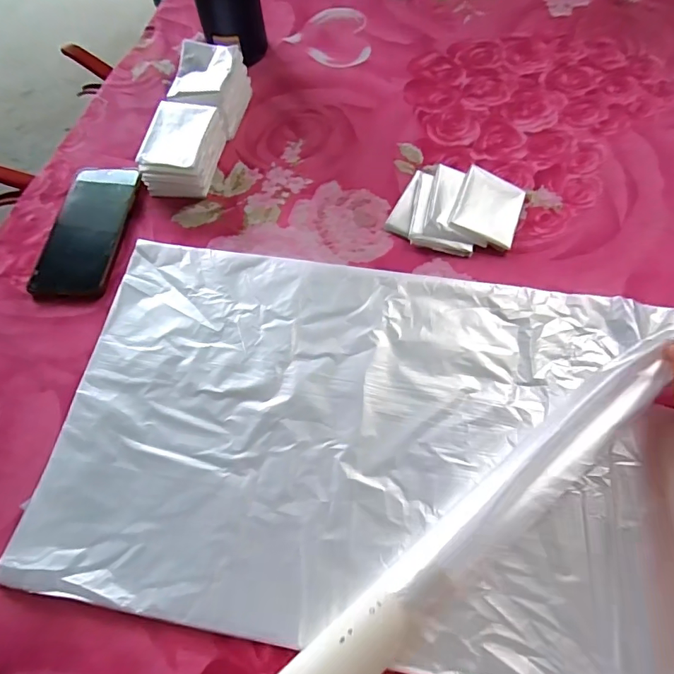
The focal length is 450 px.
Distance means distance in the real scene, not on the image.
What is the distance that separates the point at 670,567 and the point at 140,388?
1.387 feet

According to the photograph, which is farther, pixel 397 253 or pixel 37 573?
pixel 397 253

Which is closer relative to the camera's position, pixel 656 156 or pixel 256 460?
pixel 256 460

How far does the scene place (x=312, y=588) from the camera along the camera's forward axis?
317 mm

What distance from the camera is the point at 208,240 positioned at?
18.12 inches

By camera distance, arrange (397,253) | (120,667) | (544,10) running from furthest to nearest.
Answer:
(544,10)
(397,253)
(120,667)

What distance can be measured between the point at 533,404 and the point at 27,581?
1.318ft

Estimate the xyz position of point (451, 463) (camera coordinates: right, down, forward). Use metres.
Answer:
(0.088, 0.098, 0.352)

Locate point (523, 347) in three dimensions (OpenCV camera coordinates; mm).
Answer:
(160, 9, 389)

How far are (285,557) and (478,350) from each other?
0.740ft

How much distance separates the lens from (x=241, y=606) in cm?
31.3

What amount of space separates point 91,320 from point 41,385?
0.070 metres

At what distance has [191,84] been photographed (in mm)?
491

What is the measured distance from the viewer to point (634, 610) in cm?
30.2

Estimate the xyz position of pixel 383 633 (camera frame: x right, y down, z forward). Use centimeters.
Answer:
(2.8, 18.0, 27.5)

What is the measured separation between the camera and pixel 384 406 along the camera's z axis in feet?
1.225

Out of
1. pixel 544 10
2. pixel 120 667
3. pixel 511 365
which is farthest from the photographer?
pixel 544 10

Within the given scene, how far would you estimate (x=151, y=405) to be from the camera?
38.4 cm

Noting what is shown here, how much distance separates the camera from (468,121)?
1.699 feet

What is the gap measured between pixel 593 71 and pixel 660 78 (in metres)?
0.077

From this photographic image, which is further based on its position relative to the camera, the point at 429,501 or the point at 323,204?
the point at 323,204

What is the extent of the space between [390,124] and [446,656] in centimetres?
50.2

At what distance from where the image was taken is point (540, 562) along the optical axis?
12.53 inches
